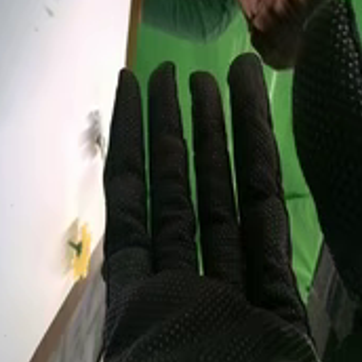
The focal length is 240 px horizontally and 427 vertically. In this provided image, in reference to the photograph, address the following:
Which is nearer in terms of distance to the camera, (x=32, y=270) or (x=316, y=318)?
(x=32, y=270)

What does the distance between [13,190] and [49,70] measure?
0.07m

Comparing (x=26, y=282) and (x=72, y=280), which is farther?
(x=72, y=280)

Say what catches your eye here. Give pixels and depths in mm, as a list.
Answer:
- yellow flower (83, 249): 323 mm
- small pale flower (95, 133): 346 mm

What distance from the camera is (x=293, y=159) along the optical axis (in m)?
1.36

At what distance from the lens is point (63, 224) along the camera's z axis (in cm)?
30.0

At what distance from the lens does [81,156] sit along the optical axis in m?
0.32

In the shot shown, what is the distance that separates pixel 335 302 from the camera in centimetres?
236.3

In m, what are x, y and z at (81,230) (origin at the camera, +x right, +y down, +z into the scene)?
(-0.133, 0.037, 0.330)

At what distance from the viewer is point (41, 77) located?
21.9 cm

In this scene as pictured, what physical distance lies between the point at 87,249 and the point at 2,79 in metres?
0.17

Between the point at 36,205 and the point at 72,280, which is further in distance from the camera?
the point at 72,280

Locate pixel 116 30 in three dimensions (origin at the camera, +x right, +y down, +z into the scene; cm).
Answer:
(-9.6, -12.7, 36.0)

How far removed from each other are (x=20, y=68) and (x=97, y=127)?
0.494ft

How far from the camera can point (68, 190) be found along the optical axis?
299mm

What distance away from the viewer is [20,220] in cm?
22.3

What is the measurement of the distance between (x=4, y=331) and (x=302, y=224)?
4.850 feet

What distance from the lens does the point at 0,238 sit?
20.5cm
